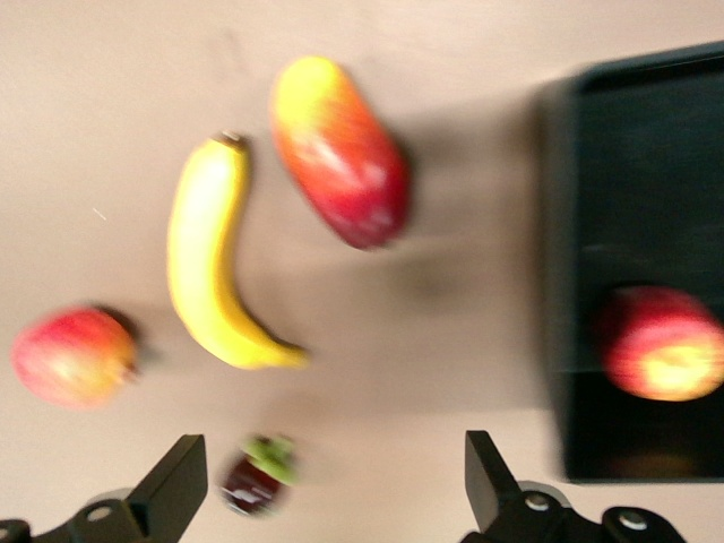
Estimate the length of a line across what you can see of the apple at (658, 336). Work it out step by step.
True size ≈ 7.6 cm
Edges: (658, 286), (658, 401)
Size in the image = 401 - 286 = 115 px
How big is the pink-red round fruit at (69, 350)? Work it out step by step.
True size ≈ 8.1 cm
Edges: (42, 320), (111, 396)
Size in the image = sqrt((111 - 42)^2 + (396 - 320)^2) = 103 px
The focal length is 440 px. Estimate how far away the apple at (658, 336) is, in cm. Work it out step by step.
Distance = focal length * true size / size in the image = 440 * 7.6 / 115 = 29.1 cm
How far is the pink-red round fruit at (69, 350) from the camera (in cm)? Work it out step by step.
Distance = focal length * true size / size in the image = 440 * 8.1 / 103 = 34.6 cm
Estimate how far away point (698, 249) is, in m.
0.30
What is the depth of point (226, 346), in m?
0.35
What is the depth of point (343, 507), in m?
0.45
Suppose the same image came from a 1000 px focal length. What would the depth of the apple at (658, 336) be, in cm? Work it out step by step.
Distance = focal length * true size / size in the image = 1000 * 7.6 / 115 = 66.1 cm
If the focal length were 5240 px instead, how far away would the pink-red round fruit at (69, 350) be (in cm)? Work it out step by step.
Distance = focal length * true size / size in the image = 5240 * 8.1 / 103 = 412.1 cm
